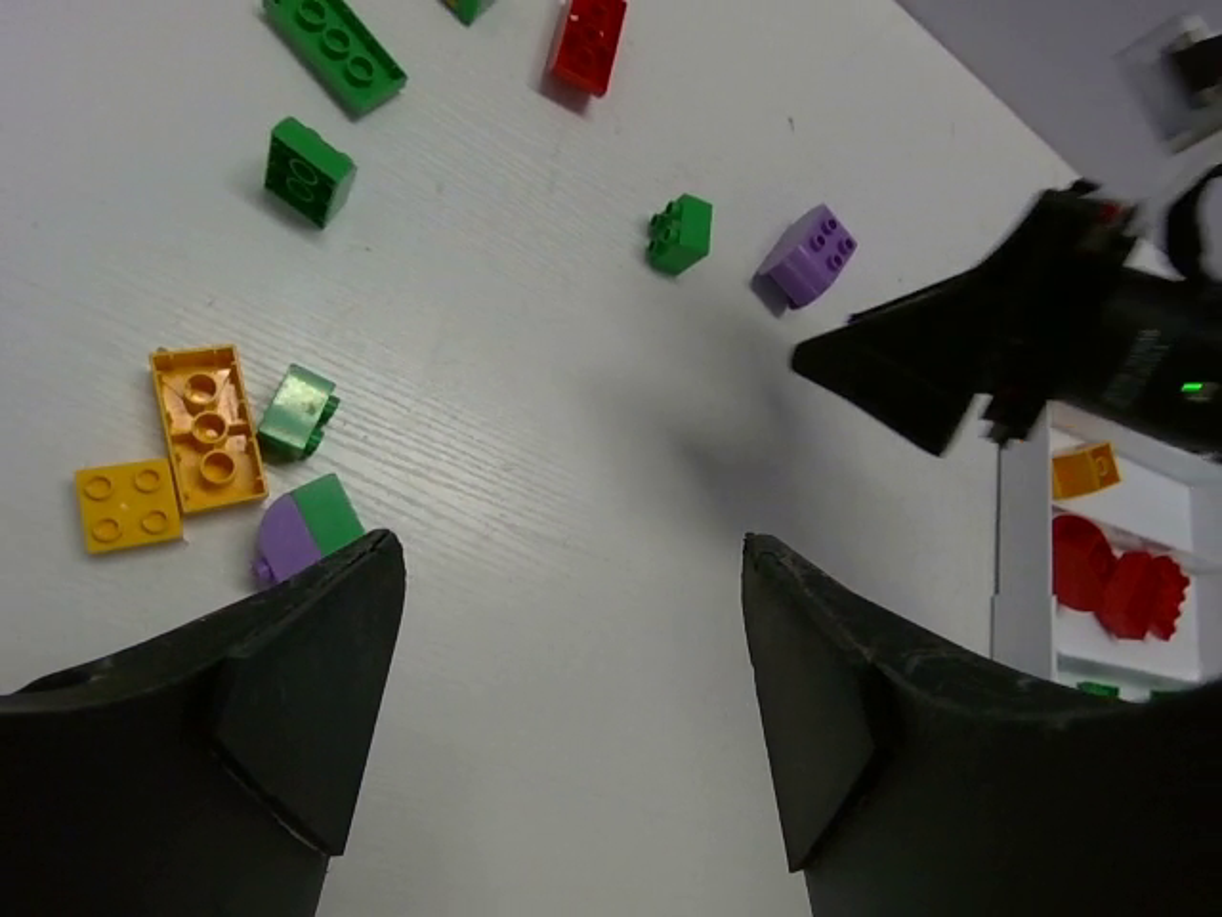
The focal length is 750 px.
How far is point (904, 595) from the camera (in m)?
0.486
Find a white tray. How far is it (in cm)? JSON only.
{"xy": [1018, 554], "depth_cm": 51.9}
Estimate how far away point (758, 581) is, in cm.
13.3
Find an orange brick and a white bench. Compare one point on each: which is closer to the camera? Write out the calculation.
Orange brick: pixel (1085, 469), depth ~ 52.9 cm
White bench: pixel (573, 344), depth ~ 40.1 cm
Depths: 40.1 < 52.9
Answer: white bench
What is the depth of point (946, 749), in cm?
6.1
